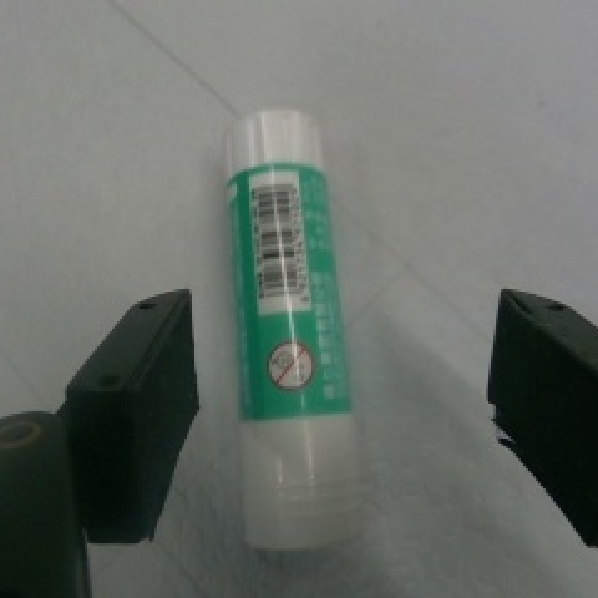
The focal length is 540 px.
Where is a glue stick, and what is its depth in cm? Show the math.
Location: (302, 479)
Edges: (283, 110), (304, 548)
Size in the image = sqrt((304 - 283)^2 + (548 - 110)^2) = 439 px
Actual size ≈ 9.3 cm
Depth = focal length * actual size / size in the image = 540 * 9.3 / 439 = 11.4 cm
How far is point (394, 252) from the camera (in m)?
0.140
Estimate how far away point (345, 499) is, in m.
0.108
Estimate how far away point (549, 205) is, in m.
0.140
